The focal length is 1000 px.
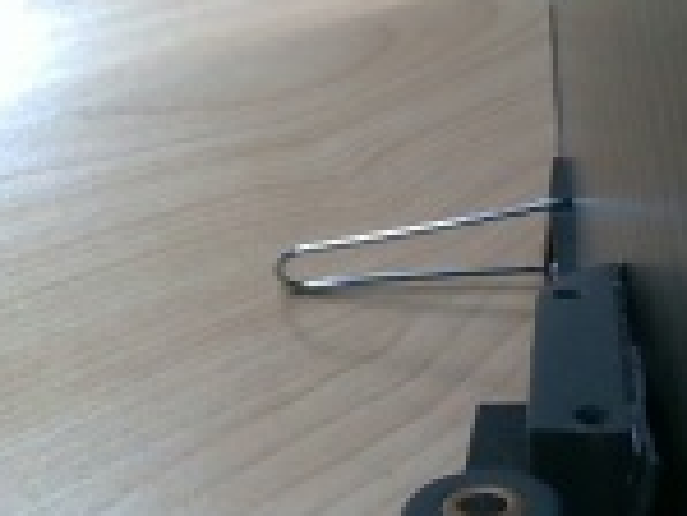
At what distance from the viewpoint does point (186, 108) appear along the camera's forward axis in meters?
0.288

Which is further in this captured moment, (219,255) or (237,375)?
(219,255)

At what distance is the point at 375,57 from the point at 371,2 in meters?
0.027

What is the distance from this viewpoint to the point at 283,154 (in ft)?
0.929

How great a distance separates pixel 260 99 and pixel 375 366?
9.2cm

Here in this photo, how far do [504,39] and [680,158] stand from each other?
0.866ft

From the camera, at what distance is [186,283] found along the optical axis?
25.1 centimetres

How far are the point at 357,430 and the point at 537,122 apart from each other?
126 mm

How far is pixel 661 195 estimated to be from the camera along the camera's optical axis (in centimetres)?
8.7

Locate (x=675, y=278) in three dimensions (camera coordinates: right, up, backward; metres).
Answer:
(0.027, -0.002, -0.079)

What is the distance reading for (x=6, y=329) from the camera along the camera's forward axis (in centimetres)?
23.7

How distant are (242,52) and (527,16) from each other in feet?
0.326

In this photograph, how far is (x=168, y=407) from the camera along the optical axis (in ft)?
0.754

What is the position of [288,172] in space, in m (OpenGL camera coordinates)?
(-0.013, 0.022, -0.279)

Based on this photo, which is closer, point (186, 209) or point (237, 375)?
point (237, 375)

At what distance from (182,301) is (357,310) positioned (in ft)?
0.133

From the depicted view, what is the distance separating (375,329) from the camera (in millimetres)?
250

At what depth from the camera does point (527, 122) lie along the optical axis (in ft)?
1.009

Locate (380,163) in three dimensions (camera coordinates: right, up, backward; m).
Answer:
(0.011, 0.026, -0.286)

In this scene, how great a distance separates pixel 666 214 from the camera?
8.5 cm
